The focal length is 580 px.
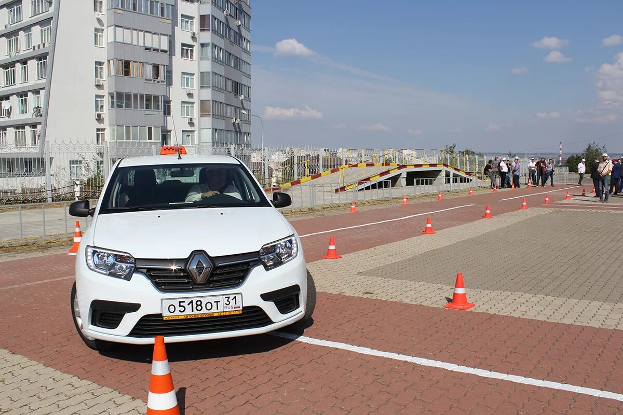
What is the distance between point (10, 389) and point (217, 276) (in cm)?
177

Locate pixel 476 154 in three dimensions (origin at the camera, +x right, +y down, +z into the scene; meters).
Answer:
(13.65, -4.36, 48.22)

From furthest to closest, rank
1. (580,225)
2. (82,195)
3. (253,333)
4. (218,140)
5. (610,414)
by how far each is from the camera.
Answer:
1. (218,140)
2. (82,195)
3. (580,225)
4. (253,333)
5. (610,414)

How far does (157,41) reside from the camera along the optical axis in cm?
5169

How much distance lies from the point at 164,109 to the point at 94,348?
2073 inches

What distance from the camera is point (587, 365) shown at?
15.7ft

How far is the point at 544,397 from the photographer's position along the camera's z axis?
4125 mm

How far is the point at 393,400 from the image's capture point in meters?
4.10

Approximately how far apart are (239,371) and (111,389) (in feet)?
3.20

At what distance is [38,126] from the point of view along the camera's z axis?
50.0 m

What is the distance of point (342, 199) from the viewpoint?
78.5 ft

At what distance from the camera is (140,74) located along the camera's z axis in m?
50.8

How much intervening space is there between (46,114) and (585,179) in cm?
4657

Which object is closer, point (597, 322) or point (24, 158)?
point (597, 322)

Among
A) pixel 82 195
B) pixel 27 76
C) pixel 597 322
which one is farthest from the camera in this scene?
pixel 27 76

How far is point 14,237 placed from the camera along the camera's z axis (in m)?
13.7

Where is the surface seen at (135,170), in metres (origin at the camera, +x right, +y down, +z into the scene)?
(-1.90, -0.40, 6.29)

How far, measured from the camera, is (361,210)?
21844 mm

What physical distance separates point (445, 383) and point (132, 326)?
245 centimetres

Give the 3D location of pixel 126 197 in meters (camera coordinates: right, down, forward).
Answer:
(-1.88, -0.10, 5.92)

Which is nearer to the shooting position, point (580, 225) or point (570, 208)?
point (580, 225)

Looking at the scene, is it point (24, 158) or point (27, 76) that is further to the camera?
point (27, 76)

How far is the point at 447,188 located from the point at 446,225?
1628 centimetres
